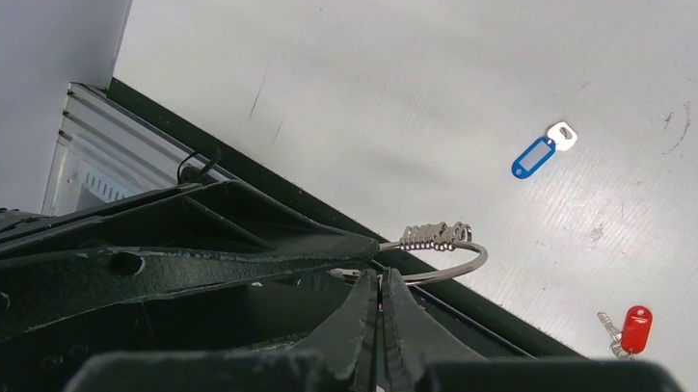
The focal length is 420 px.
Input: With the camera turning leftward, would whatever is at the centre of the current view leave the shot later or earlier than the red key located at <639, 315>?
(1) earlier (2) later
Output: 2
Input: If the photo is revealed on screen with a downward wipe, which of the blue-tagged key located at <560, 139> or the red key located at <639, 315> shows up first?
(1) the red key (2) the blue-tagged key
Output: 2
